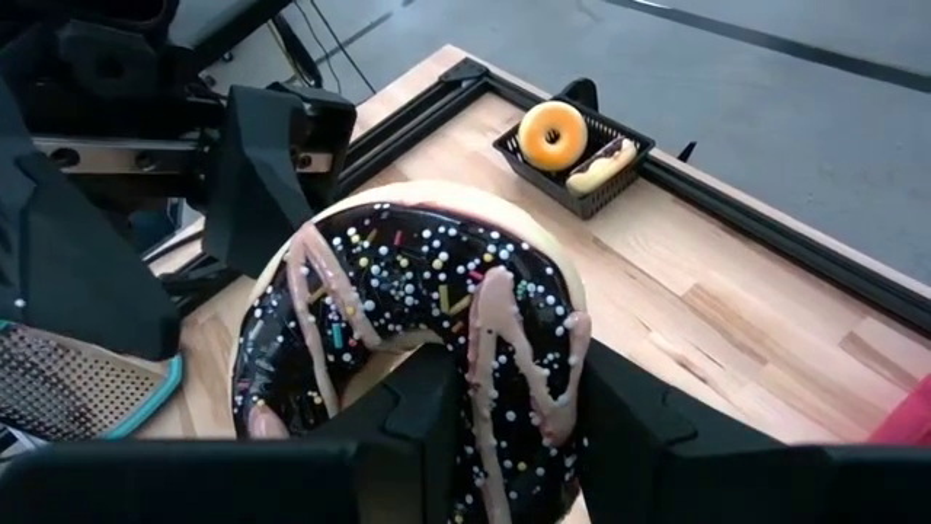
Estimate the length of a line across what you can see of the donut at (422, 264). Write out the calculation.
Real size ~ 6.5 cm
Edges: (261, 275), (575, 398)
Apparent size = sqrt((575 - 261)**2 + (398 - 275)**2) = 337 px
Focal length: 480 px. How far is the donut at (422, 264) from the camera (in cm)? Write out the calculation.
Depth = focal length * real size / apparent size = 480 * 6.5 / 337 = 9.3 cm
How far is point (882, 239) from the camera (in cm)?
133.2
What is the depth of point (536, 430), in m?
0.082
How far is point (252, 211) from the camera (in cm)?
14.4
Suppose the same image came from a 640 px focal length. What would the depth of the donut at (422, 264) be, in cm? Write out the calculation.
Depth = focal length * real size / apparent size = 640 * 6.5 / 337 = 12.3 cm
